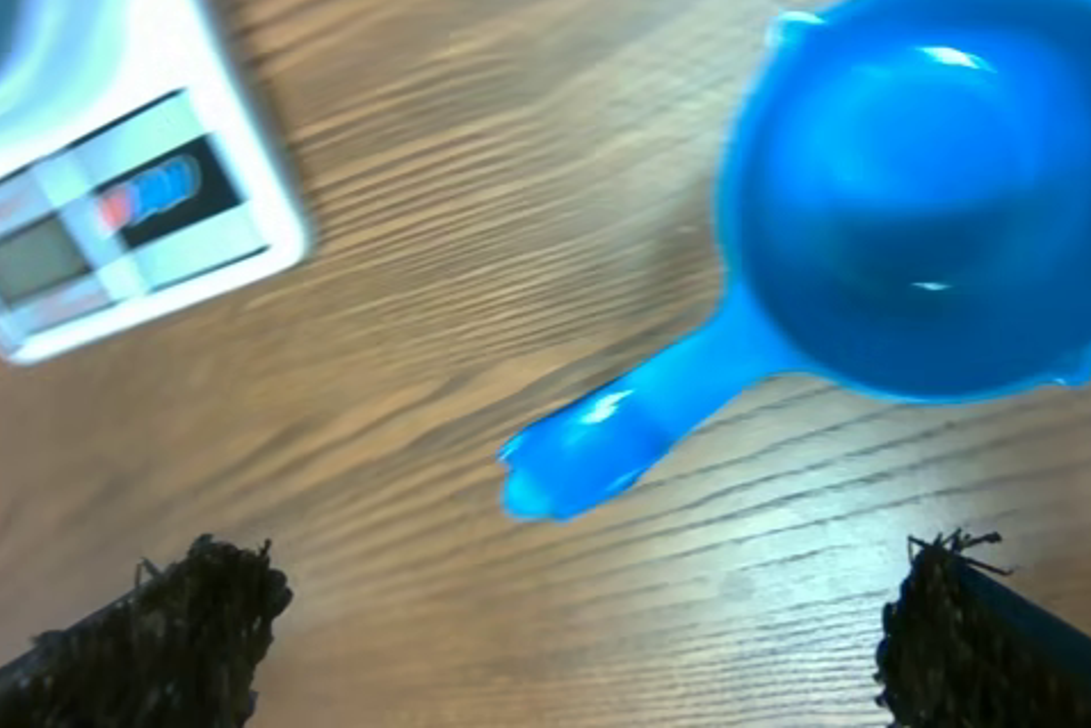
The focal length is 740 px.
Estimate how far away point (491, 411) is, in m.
0.250
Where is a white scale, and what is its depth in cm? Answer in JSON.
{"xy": [97, 201], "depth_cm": 25.1}
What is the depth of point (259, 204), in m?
0.235
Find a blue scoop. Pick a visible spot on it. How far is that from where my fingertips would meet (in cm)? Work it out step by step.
Where the fingertips would meet: at (587, 585), depth: about 9.5 cm
Blue scoop: at (957, 183), depth: about 18.3 cm
Ahead = object depth - fingertip depth = 18.3 - 9.5 = 8.8 cm
Right of the fingertips: about 9.2 cm
Down from the fingertips: about -6.7 cm
Total distance = sqrt(ahead^2 + right^2 + down^2) = sqrt(8.8^2 + 9.2^2 + (-6.7)^2) = 14.4 cm
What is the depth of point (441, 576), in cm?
27.6
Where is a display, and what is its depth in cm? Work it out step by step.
Location: (30, 261)
Edge pixels: (18, 233), (45, 291)
Size in the image = sqrt((45 - 18)^2 + (291 - 233)^2) = 64 px
True size: about 2.2 cm
Depth = focal length * true size / size in the image = 740 * 2.2 / 64 = 25.4 cm
